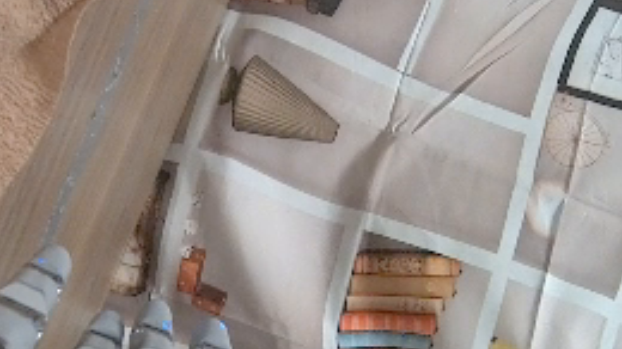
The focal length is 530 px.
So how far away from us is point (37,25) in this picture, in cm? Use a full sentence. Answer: Relative to the camera, point (37,25) sits at a depth of 18cm.
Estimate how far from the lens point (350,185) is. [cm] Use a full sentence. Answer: Looking through the camera, point (350,185) is about 60cm away.
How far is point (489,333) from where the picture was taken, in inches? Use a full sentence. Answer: The z-distance from the camera to point (489,333) is 23in.
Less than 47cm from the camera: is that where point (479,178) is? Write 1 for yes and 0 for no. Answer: 0
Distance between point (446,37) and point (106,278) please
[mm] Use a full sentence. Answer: The 3D distance between point (446,37) and point (106,278) comes to 434mm.
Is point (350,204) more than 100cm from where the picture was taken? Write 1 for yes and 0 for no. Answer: 0
